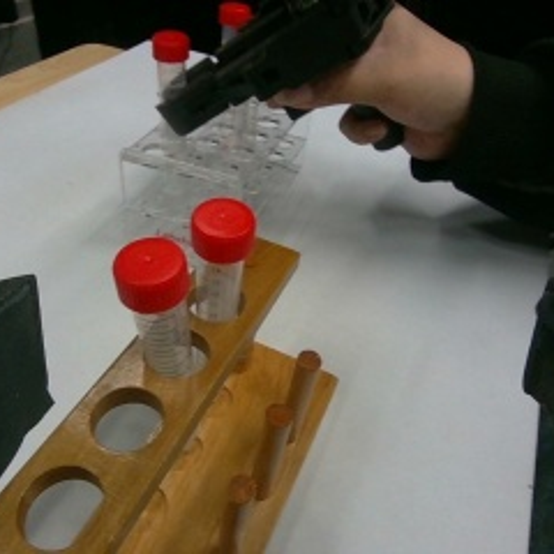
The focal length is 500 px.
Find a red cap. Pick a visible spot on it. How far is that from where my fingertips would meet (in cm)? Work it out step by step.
Where the fingertips would meet: pixel (280, 310), depth: about 11.4 cm
Red cap: pixel (151, 273), depth: about 13.6 cm
Ahead = object depth - fingertip depth = 13.6 - 11.4 = 2.2 cm
Right of the fingertips: about -3.3 cm
Down from the fingertips: about -0.9 cm
Straight-line distance = sqrt(ahead^2 + right^2 + down^2) = sqrt(2.2^2 + (-3.3)^2 + (-0.9)^2) = 4.1 cm
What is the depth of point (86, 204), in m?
0.380
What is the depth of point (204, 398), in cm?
16.3
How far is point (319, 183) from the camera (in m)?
0.425
